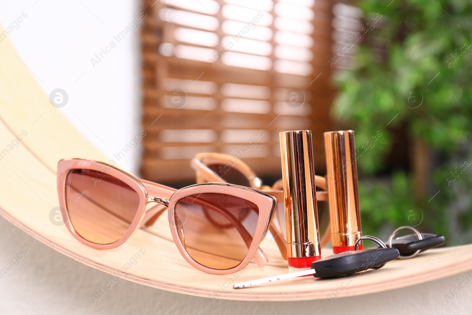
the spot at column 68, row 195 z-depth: 30.7 cm
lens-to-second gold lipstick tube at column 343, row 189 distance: 29.1 cm
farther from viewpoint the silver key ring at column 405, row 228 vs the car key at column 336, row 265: The silver key ring
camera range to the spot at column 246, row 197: 27.0 cm
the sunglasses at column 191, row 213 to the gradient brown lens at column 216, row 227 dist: 1.7 cm
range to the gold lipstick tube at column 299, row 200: 26.2 cm
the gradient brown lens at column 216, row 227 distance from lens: 28.4 cm
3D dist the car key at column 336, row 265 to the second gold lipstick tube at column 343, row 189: 6.9 cm
